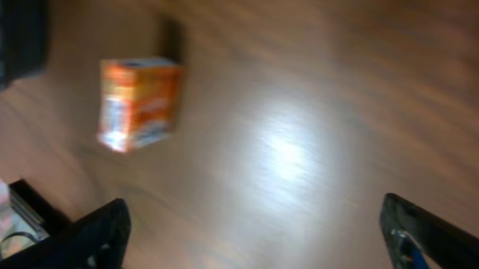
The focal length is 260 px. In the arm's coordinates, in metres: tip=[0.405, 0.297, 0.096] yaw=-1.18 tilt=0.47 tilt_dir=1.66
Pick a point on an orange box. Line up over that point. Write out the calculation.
Orange box: pixel (140, 79)
Going straight down, the gripper lands at: (315, 135)
Gap right in the image ≈ -0.122 m
Gap up in the image ≈ 0.037 m
Image right, in the arm's axes = (cos(yaw), sin(yaw)) = (cos(-1.18), sin(-1.18)) = (0.381, -0.925)
Image up, in the arm's axes = (-sin(yaw), cos(yaw)) = (0.925, 0.381)
Move = gap right × image right + gap up × image up = -0.122 × (0.381, -0.925) + 0.037 × (0.925, 0.381) = (-0.012, 0.127) m
Target = tip + move = (0.405, 0.297) + (-0.012, 0.127) = (0.393, 0.424) m
Distance to move = √((-0.012)² + 0.127²) = 0.128 m
Lined up already (within 0.02 m)? 0.128 ≥ 0.02, so no
